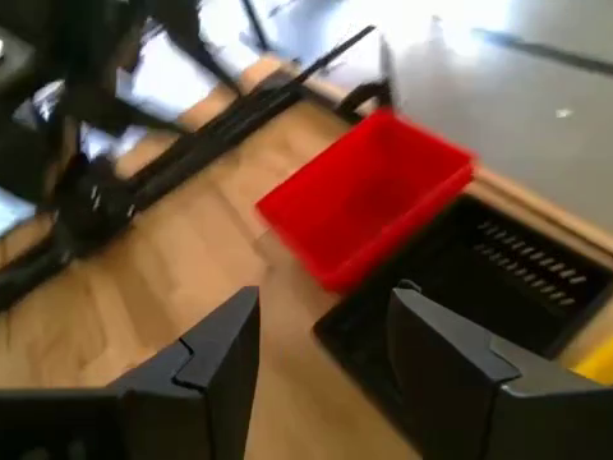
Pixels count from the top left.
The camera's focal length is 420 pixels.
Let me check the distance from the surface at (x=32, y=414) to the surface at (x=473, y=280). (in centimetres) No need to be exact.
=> around 36 centimetres
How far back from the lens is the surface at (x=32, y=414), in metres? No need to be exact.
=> around 0.03 metres
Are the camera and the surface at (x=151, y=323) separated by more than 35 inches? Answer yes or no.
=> no
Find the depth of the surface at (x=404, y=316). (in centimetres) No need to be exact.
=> around 9 centimetres
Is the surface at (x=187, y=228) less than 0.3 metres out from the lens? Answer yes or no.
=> no
